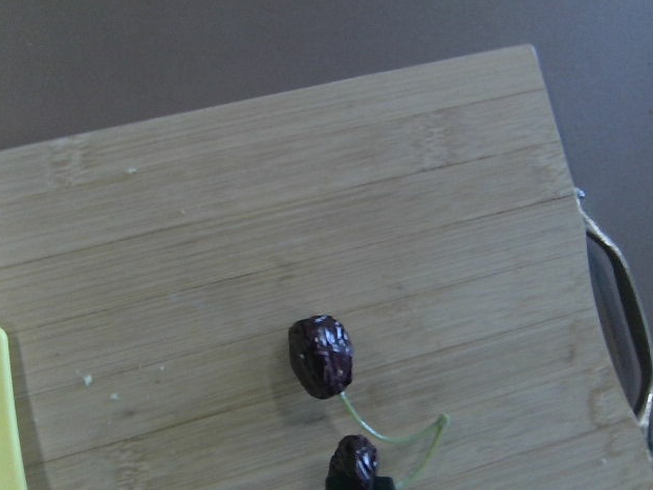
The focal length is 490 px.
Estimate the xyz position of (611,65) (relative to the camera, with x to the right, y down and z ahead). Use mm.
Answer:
(131, -83, 224)

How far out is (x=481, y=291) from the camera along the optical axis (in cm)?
19.9

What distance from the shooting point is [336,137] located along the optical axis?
198 millimetres

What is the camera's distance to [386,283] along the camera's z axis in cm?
19.4

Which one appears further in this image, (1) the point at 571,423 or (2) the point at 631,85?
(2) the point at 631,85

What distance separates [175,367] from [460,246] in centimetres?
12.1

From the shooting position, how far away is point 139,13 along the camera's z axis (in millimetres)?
197

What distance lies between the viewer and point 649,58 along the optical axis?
227 mm

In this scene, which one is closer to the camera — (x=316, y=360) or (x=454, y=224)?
(x=316, y=360)

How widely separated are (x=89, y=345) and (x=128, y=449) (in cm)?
4.0

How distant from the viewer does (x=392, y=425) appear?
0.19m

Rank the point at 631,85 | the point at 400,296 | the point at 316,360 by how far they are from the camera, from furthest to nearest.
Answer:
the point at 631,85 → the point at 400,296 → the point at 316,360

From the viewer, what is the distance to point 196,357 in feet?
0.60

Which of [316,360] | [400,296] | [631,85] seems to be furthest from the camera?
[631,85]

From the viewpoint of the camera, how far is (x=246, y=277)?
0.615 feet

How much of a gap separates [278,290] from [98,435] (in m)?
0.08

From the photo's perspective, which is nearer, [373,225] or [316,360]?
[316,360]

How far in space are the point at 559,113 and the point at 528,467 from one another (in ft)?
0.50

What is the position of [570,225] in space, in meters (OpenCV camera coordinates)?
(0.103, -0.008, 0.207)

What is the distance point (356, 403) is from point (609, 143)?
16.1cm

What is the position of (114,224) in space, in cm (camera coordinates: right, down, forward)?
(-8.0, -0.8, 18.3)

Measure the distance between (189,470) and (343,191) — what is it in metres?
0.12

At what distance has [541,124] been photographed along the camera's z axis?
210 millimetres
